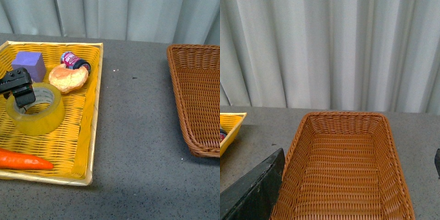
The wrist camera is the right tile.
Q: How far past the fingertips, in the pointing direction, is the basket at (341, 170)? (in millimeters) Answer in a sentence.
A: The along-axis distance from the fingertips to the basket at (341, 170) works out to 229 mm.
